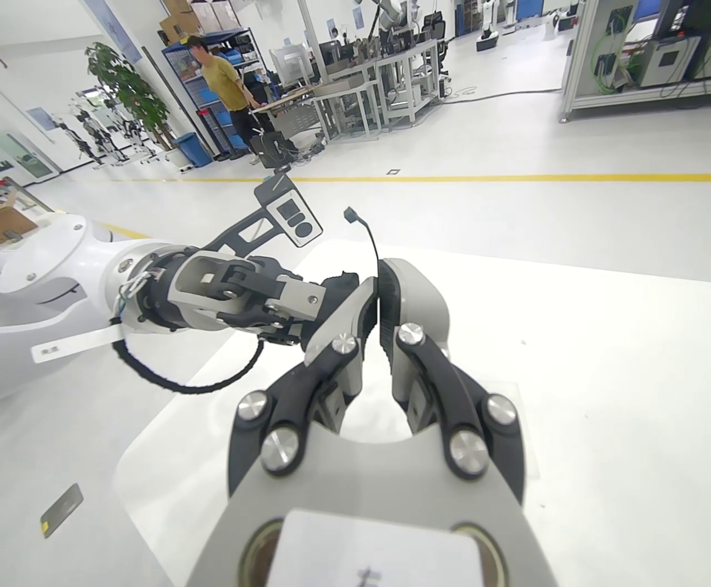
[request] Could you estimate how far the spot at (625, 83) is from the camera? In m, please. Roughly is fine. Number only.
[reply] 2.1
[request] The spot at (479, 63) is it farther from camera than the spot at (563, 155)? Write 1 for yes and 0 for no.
[reply] 1
[request] The spot at (417, 125) — depth? In m, please. Roughly is fine. Number only.
[reply] 3.5
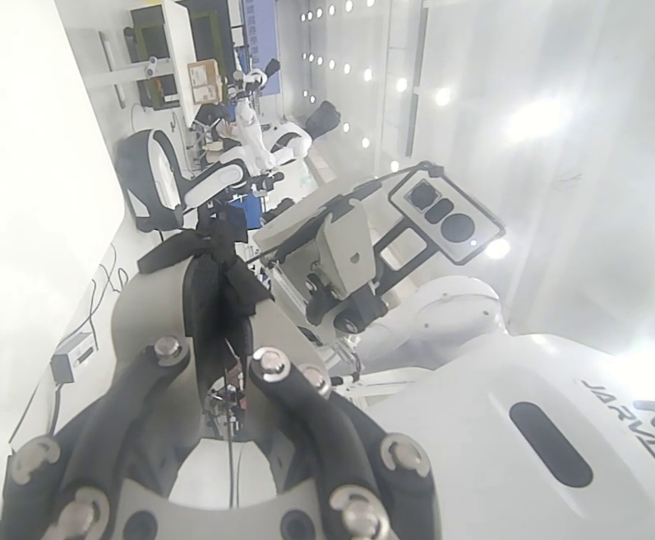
[request] Could you estimate how far the spot at (485, 80) is from the camera? In m, please. Roughly is fine. Number only.
[reply] 4.6
[request] The spot at (371, 69) is it farther from camera than the spot at (242, 19)? Write 1 for yes and 0 for no.
[reply] 1
[request] The spot at (98, 172) — depth? In m, please. Roughly is fine. Number only.
[reply] 0.6
